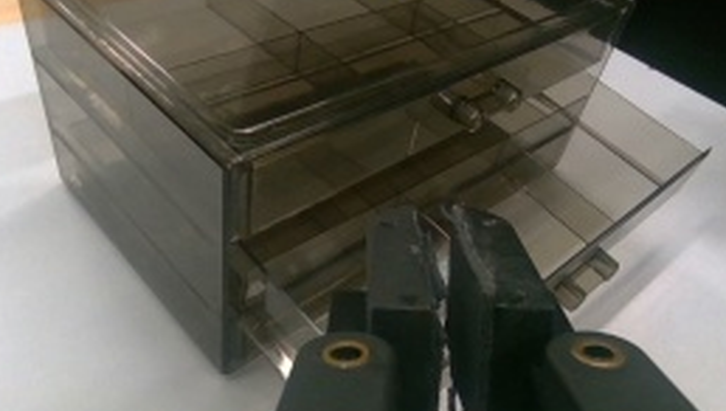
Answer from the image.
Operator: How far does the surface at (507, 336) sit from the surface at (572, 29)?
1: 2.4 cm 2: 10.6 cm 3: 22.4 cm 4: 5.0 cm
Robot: 3: 22.4 cm
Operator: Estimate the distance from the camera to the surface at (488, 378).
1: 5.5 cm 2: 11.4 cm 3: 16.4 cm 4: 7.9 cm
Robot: 4: 7.9 cm
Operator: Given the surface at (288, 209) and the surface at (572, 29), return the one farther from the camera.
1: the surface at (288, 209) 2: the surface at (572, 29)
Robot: 2: the surface at (572, 29)
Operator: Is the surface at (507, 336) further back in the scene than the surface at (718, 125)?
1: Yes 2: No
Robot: 2: No
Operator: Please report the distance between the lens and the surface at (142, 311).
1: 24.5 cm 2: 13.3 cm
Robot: 1: 24.5 cm
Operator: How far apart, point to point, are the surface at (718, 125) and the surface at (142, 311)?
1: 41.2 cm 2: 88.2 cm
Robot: 1: 41.2 cm
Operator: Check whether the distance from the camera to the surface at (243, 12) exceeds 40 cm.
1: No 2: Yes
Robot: 1: No
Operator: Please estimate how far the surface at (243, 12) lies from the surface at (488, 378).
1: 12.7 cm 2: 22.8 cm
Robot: 2: 22.8 cm
